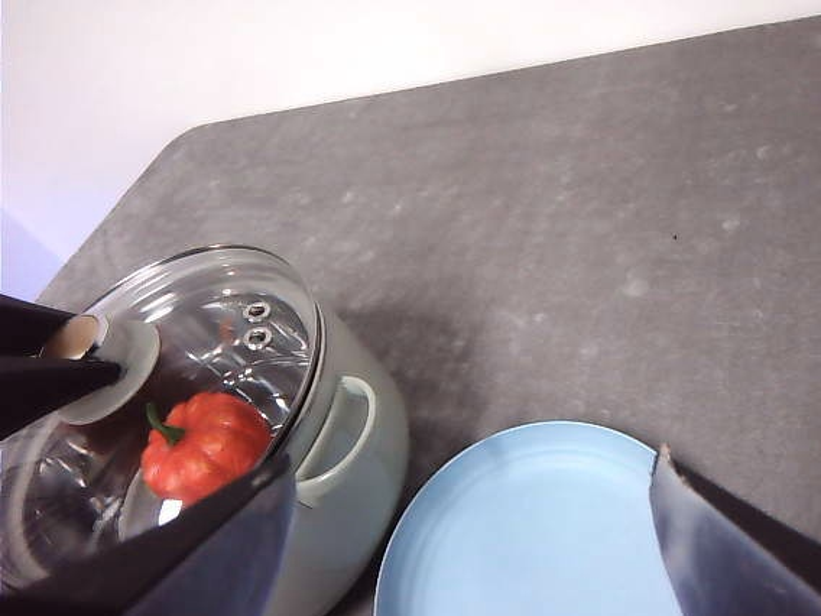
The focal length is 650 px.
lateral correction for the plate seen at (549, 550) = right by 46 mm
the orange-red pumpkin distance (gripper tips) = 321 mm
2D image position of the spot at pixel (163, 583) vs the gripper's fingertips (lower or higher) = lower
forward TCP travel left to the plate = 205 mm
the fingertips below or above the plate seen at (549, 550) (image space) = above
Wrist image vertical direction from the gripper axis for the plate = down
